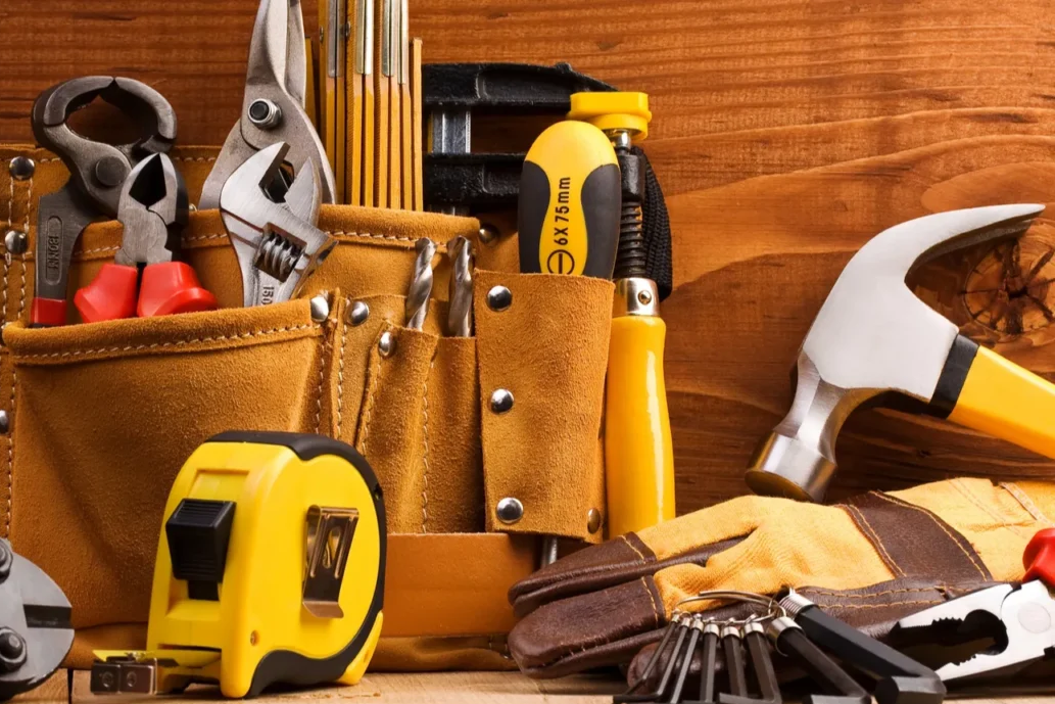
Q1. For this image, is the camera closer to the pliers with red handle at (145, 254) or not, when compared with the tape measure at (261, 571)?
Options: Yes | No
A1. No

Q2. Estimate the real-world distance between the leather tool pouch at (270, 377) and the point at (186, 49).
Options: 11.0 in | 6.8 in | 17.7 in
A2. 6.8 in

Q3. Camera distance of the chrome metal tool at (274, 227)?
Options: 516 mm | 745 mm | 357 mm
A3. 745 mm

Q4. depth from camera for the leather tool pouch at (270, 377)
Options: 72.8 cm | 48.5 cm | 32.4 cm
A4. 72.8 cm

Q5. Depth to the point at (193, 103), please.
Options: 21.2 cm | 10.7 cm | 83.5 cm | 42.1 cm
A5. 83.5 cm

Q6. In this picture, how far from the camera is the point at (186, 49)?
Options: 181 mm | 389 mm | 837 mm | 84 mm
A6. 837 mm

